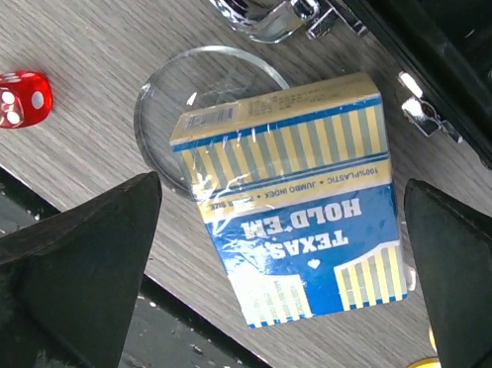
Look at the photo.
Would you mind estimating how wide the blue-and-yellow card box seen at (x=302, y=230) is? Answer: 6.5 centimetres.
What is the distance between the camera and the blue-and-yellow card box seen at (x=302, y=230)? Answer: 14.8 centimetres.
